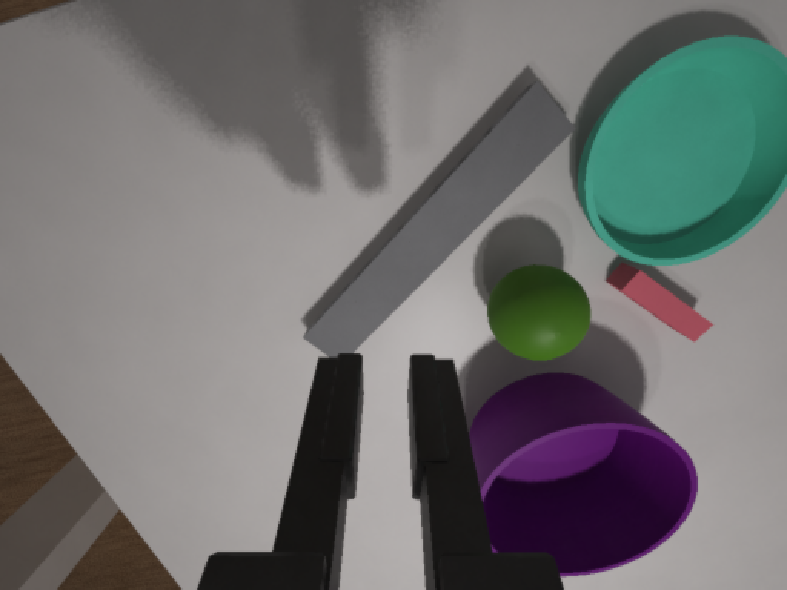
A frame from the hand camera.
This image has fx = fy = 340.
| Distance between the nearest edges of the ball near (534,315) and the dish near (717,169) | 0.027 meters |
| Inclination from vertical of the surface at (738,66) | 18 deg |
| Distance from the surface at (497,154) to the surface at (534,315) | 0.090 meters |
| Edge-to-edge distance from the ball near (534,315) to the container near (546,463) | 0.033 meters |
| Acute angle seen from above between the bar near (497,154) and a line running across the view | 48 deg |
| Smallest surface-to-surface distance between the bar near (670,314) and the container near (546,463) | 0.058 meters |
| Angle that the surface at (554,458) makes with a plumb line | 90 deg |
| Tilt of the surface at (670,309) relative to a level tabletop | 0 deg |
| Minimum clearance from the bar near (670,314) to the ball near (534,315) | 0.029 meters |
